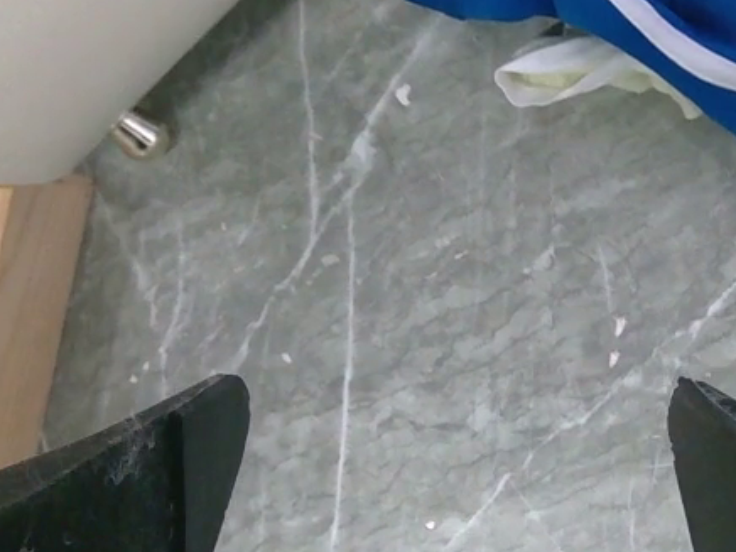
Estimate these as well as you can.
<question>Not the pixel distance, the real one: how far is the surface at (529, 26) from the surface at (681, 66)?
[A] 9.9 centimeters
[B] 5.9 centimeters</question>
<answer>A</answer>
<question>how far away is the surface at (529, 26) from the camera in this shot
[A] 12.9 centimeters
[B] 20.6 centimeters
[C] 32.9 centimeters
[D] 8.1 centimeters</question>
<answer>C</answer>
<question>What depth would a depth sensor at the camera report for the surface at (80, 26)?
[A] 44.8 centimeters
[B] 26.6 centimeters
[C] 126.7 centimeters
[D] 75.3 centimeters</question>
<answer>B</answer>
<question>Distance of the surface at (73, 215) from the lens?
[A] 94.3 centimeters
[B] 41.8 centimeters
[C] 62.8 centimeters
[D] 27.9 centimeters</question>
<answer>B</answer>
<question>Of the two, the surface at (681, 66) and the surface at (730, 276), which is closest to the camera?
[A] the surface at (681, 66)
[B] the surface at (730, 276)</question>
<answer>A</answer>
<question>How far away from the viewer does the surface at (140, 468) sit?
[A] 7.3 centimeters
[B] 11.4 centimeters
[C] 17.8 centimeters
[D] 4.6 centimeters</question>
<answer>B</answer>
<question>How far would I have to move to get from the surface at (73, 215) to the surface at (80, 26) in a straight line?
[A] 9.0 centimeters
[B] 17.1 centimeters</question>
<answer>B</answer>
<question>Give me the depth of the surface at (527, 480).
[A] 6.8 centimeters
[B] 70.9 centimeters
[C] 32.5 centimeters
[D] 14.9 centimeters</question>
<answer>C</answer>
